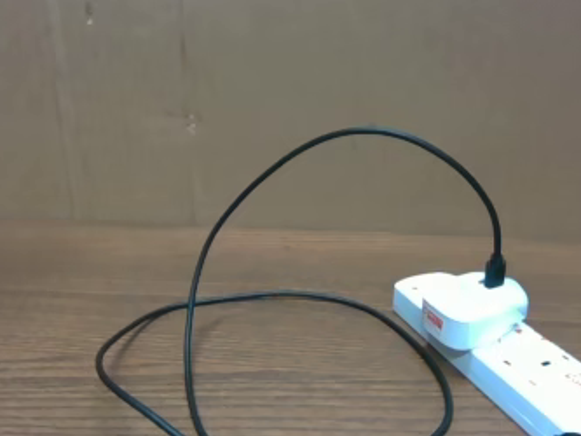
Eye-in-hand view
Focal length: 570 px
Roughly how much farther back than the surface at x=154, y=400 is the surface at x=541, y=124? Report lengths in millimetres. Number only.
205

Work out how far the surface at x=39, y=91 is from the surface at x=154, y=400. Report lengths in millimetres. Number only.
399

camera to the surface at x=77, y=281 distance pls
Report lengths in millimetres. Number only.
528

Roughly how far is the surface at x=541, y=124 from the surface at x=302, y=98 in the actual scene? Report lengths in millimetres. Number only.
240

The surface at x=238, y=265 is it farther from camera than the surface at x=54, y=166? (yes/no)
No

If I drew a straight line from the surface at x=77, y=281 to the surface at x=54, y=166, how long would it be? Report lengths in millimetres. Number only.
180

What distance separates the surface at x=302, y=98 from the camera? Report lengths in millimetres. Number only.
591

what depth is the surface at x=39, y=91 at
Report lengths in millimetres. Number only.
614

